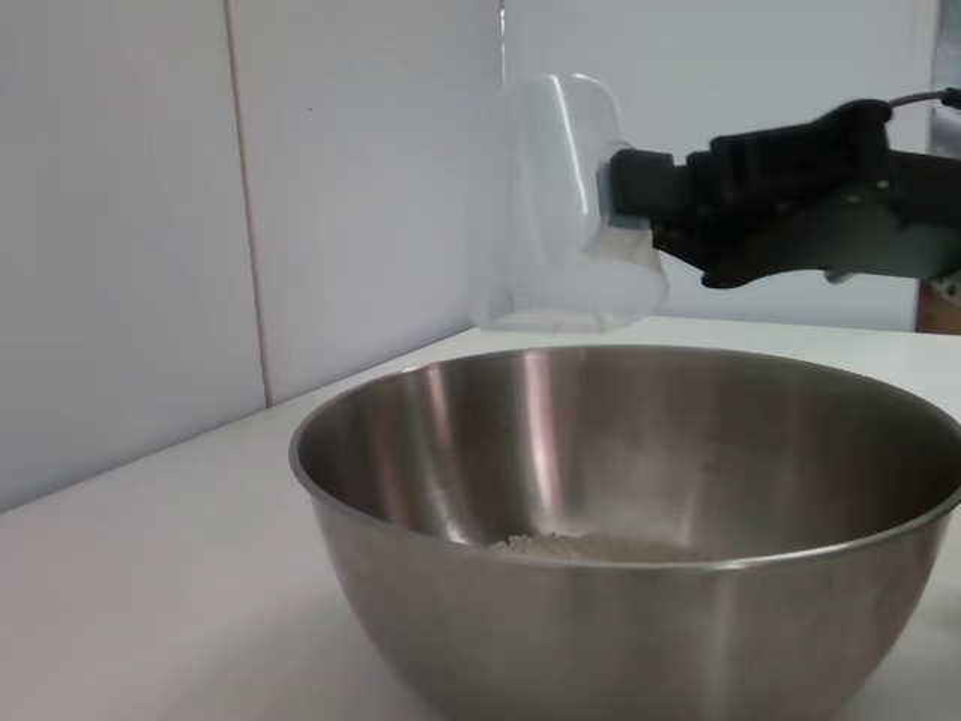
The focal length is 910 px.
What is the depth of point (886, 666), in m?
0.324
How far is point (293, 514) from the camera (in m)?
0.477
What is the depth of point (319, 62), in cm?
69.5
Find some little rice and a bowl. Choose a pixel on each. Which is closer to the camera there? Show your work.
Little rice: at (599, 547), depth ≈ 41.0 cm
Bowl: at (599, 603), depth ≈ 22.1 cm
Comparison: 22.1 < 41.0
Answer: bowl
